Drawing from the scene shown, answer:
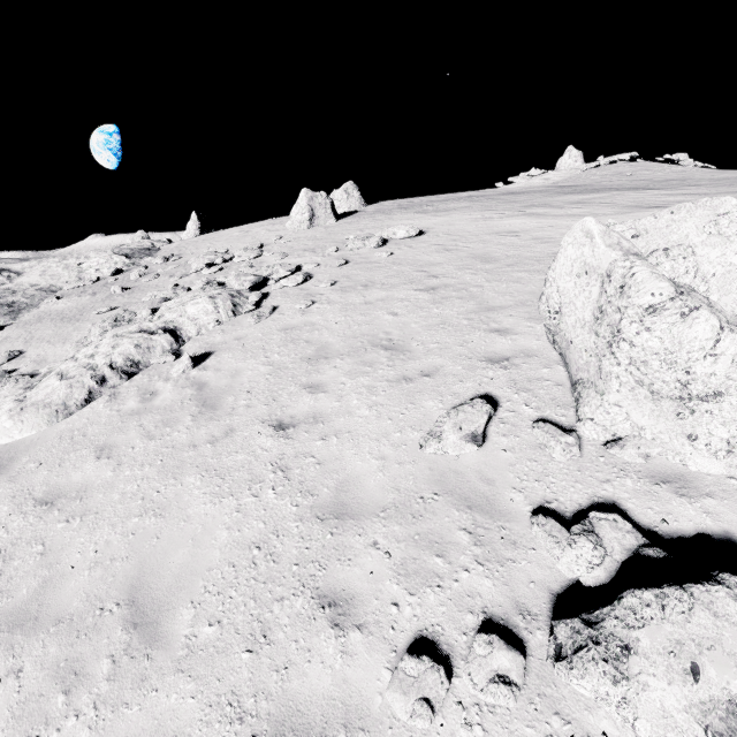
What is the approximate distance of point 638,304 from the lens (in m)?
4.35

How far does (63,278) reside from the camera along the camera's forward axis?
22.2 m

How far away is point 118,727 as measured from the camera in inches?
140

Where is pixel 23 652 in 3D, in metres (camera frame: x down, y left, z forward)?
(3.32, 4.03, 4.30)

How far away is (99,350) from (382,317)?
7.69 meters

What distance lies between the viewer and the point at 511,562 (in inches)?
160

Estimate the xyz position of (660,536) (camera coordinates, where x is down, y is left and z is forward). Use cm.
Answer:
(182, -317, 400)

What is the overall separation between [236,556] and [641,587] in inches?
174

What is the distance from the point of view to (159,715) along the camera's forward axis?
356 centimetres

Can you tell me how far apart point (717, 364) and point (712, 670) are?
9.53 ft

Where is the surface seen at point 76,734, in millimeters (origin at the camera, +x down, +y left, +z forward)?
(3542, 2828, 3570)

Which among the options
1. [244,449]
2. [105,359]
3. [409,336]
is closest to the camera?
[244,449]

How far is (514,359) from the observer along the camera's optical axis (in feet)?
23.1

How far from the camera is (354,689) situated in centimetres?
344

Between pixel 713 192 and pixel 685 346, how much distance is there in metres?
17.6

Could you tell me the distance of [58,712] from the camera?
375cm

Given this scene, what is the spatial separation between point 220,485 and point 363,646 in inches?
129

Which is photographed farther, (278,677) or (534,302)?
(534,302)

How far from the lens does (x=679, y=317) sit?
4121 millimetres

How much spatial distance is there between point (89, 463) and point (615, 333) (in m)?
8.99

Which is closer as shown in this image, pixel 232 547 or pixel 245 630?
pixel 245 630

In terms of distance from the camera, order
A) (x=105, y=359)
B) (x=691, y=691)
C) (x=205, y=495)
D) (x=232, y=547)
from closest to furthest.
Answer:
1. (x=691, y=691)
2. (x=232, y=547)
3. (x=205, y=495)
4. (x=105, y=359)

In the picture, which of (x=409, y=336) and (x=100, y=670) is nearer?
(x=100, y=670)
